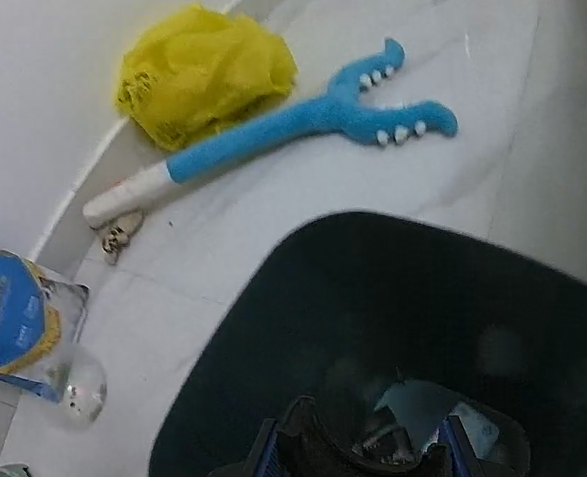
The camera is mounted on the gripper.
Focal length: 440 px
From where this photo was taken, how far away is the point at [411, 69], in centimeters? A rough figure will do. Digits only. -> 76
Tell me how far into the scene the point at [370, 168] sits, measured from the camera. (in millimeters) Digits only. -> 653
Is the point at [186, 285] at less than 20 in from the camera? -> no
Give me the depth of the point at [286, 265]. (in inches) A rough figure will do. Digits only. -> 10
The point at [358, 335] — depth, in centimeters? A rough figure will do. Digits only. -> 35
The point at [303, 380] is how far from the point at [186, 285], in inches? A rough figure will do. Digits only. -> 15
